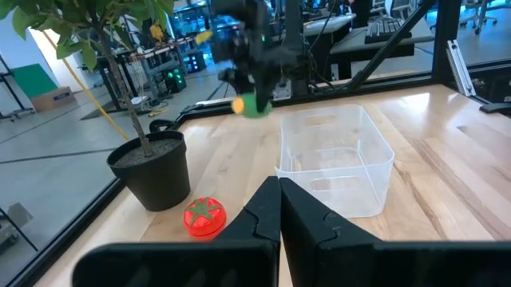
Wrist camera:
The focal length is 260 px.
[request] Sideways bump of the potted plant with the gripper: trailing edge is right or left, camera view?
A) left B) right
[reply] B
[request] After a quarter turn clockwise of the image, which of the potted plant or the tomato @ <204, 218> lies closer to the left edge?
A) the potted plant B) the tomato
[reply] B
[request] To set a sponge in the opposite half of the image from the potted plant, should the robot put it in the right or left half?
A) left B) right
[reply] B
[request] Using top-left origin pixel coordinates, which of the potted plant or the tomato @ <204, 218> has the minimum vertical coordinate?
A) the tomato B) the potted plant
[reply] B
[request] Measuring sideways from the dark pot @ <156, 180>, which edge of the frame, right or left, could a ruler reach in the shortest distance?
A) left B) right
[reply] A
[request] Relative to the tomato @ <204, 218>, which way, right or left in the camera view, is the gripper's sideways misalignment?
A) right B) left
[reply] A
